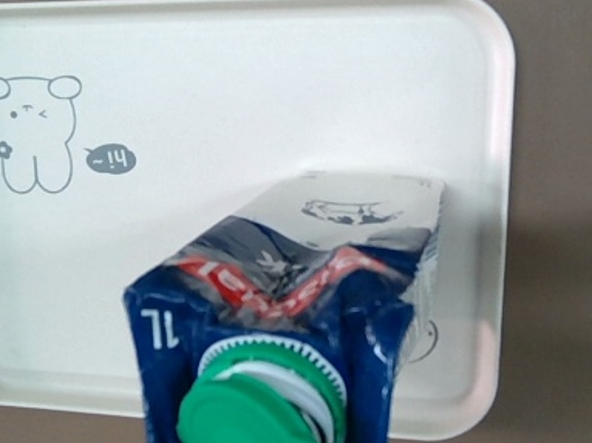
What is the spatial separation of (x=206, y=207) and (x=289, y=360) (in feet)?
0.72

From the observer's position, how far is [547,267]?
0.947 ft

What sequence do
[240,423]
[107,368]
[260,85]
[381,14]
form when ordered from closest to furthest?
[240,423] → [381,14] → [260,85] → [107,368]

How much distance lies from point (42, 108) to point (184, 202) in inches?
3.63

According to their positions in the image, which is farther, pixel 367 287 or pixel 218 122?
pixel 218 122

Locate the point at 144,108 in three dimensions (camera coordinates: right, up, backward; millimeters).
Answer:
(-78, 58, -311)

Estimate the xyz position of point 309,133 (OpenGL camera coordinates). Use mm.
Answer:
(7, 43, -295)

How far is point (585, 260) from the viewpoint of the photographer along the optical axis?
28.4 cm

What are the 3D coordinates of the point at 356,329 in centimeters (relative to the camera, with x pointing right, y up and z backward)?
(1.1, -1.9, -10.4)

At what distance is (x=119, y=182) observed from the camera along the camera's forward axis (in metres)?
0.32

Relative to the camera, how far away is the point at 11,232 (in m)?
0.34

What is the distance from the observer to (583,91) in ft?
0.89

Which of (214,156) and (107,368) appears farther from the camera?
(107,368)

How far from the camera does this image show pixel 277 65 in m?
0.29

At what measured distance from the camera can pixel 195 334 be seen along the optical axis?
0.354 ft

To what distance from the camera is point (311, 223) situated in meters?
0.18

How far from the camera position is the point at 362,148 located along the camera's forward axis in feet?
0.95

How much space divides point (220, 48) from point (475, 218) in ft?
0.49

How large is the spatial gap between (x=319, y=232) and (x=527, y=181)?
6.35 inches

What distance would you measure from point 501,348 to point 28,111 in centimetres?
27.7

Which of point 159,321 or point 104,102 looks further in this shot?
point 104,102

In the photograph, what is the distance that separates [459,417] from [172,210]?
0.596 ft

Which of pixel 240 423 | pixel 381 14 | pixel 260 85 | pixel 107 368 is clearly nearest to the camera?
pixel 240 423
